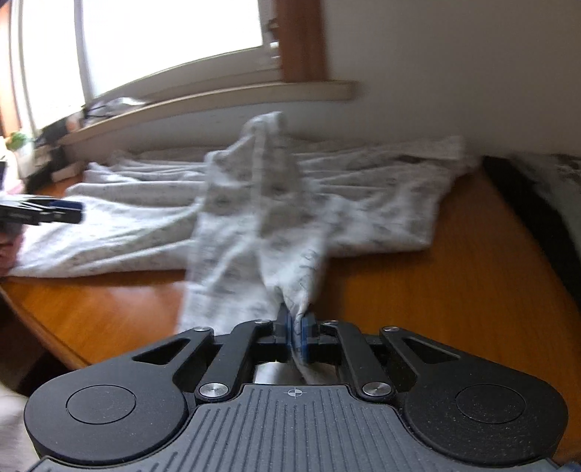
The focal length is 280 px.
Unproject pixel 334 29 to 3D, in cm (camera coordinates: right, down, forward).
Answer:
(6.1, -30.1, 31.7)

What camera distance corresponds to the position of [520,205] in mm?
249

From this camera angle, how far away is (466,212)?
0.255 m

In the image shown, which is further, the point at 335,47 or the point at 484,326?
the point at 335,47

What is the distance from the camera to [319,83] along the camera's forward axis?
0.354 meters

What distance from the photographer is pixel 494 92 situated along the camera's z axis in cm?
29.1

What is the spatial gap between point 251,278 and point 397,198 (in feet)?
0.539

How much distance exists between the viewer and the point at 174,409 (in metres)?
0.046

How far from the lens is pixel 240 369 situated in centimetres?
6.4

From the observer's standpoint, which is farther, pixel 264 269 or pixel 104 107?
pixel 104 107

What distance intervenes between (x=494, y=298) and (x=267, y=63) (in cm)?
53.0

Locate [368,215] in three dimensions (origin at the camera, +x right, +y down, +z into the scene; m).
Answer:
(0.067, -0.018, 0.232)

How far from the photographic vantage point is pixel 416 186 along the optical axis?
264 millimetres

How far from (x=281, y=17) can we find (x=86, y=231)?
41.1 cm

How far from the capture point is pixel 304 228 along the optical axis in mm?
213

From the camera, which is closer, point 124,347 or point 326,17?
point 124,347

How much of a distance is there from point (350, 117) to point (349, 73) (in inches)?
2.81

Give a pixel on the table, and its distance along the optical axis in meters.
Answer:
(456,276), 0.182 meters
